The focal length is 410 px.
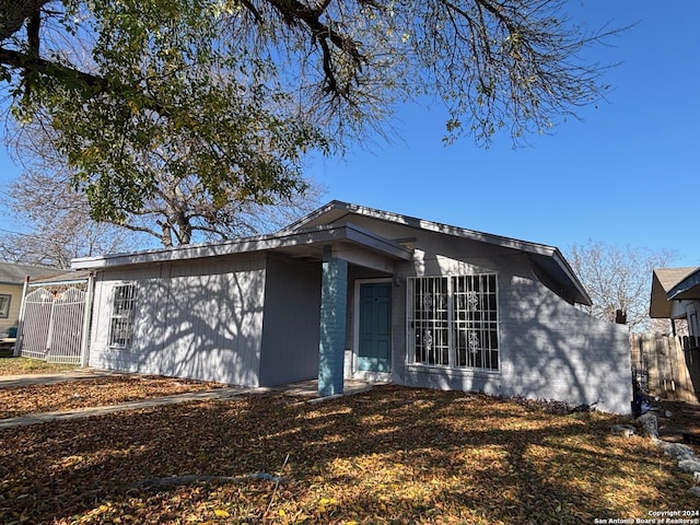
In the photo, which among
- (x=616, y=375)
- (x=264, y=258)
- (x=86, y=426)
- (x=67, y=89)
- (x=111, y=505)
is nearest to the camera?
(x=111, y=505)

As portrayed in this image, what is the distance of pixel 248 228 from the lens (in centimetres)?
1762

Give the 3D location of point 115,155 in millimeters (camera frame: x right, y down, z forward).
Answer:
(-3107, -1412, 5406)

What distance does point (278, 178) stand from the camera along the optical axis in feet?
22.6

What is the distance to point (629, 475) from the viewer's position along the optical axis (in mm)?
3781

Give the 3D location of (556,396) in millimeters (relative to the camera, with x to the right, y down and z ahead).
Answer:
(3537, 2298, 7004)

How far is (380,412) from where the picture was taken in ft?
19.4

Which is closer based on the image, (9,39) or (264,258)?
(9,39)

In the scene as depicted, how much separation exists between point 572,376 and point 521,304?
4.71 ft

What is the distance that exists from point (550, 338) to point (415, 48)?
537 cm

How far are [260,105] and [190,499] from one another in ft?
17.9

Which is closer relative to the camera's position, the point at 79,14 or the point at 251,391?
the point at 79,14

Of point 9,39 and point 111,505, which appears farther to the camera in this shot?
point 9,39

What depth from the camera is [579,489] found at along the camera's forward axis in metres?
3.39

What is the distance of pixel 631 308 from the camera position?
2522 cm

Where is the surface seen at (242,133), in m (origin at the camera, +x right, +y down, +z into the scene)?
(-1.58, -1.88, 5.97)

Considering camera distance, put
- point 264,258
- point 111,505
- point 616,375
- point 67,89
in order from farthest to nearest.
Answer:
point 264,258, point 616,375, point 67,89, point 111,505

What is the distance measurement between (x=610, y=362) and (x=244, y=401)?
5.93 m

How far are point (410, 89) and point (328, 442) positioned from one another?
5.63m

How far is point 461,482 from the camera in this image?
3.42 meters

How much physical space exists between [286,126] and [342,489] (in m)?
5.41

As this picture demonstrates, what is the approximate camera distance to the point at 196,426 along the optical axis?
500 cm

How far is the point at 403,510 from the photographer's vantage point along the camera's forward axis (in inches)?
115
